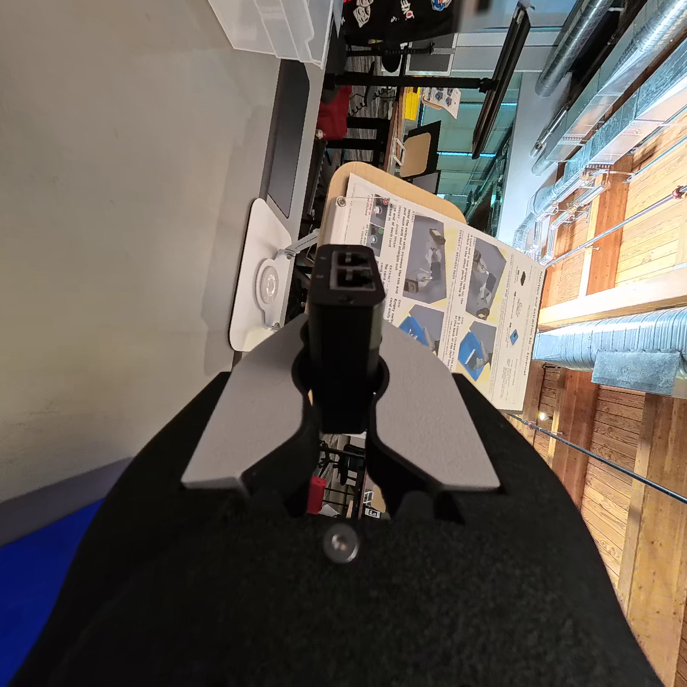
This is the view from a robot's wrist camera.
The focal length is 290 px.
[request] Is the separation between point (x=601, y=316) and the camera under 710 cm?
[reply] Yes
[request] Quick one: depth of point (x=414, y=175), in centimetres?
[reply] 248.2 cm
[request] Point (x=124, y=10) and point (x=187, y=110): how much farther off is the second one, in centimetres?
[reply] 6.7 cm
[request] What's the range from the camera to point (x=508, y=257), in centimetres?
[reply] 49.9 cm
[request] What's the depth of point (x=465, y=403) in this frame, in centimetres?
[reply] 8.2 cm
